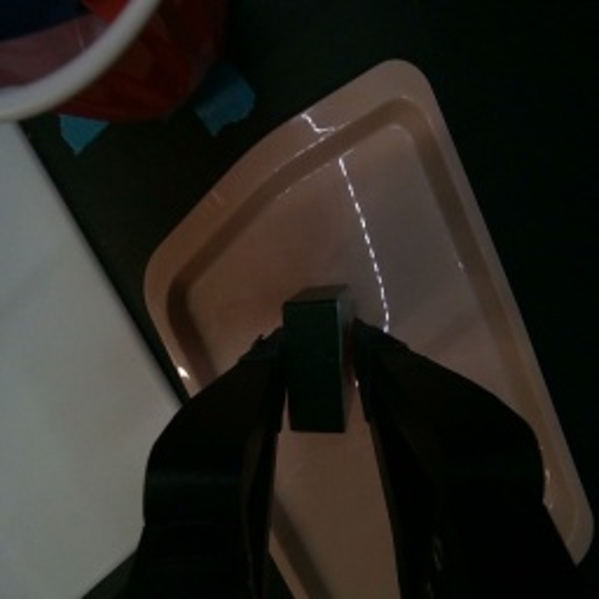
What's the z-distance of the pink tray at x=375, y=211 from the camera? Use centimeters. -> 17.6
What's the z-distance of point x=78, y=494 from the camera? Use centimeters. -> 18.5
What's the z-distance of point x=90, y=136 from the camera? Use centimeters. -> 16.5
